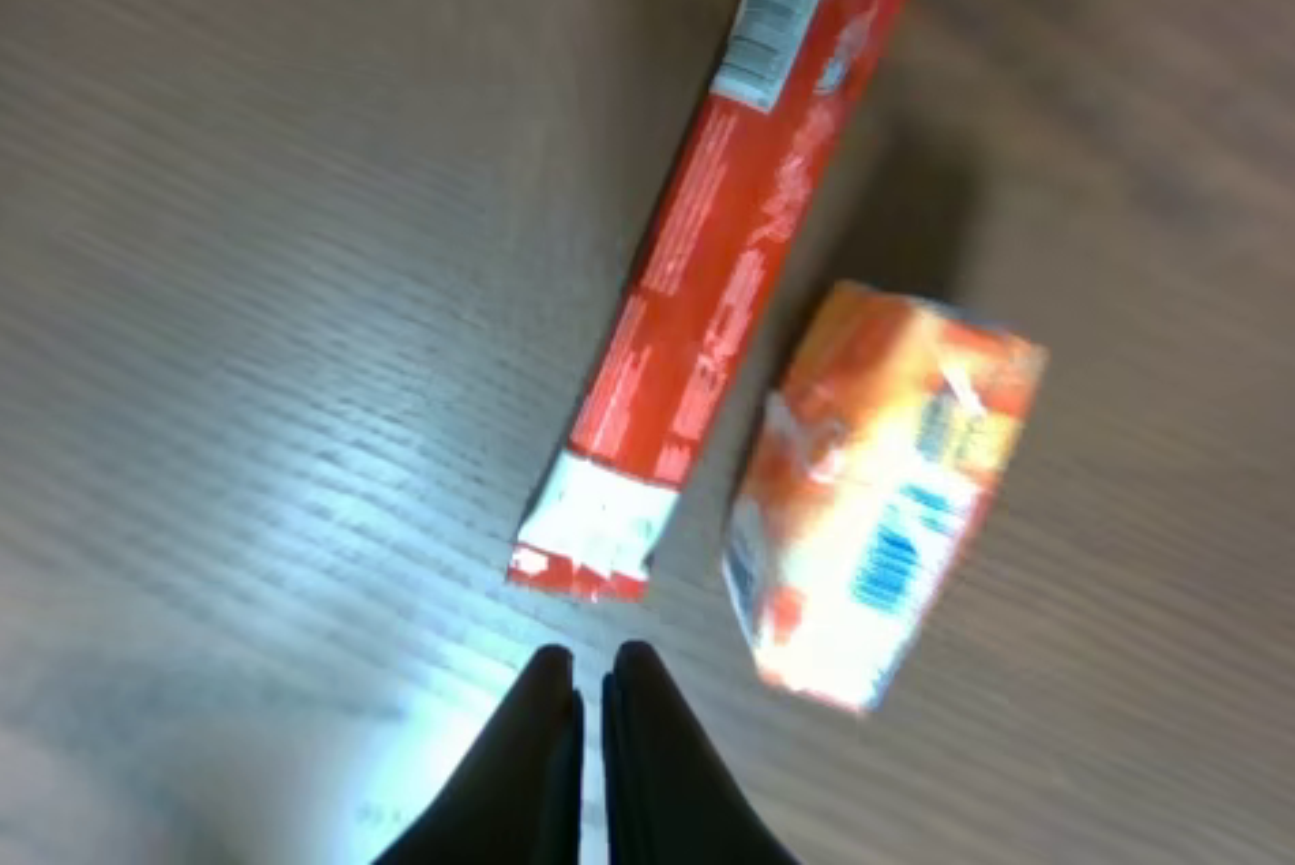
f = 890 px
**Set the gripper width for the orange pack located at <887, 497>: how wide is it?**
4.7 centimeters

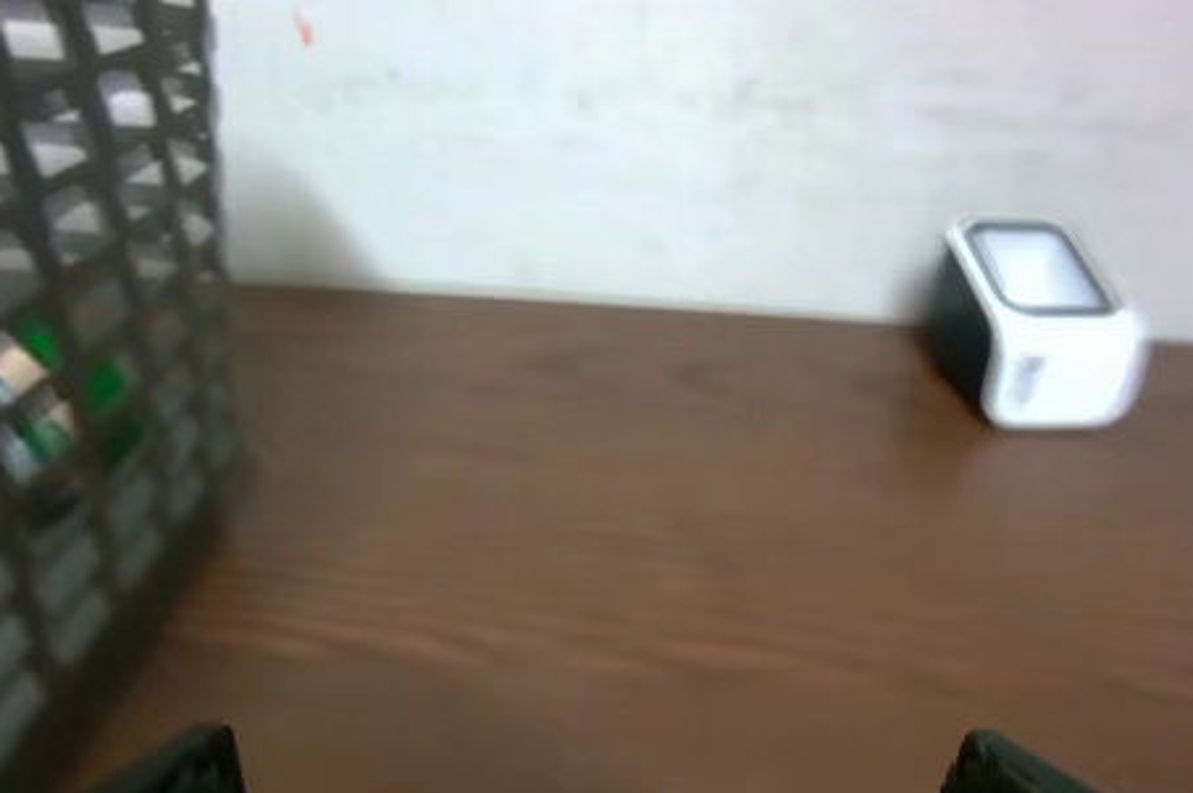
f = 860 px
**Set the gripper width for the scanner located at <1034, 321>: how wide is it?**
12.7 centimeters

